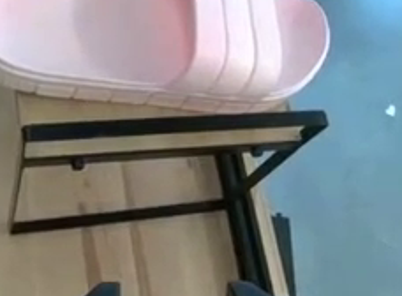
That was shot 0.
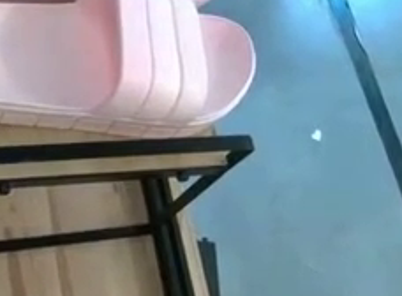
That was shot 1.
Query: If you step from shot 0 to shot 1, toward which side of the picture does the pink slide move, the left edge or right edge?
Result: left edge
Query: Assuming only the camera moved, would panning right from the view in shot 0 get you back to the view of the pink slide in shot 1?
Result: yes
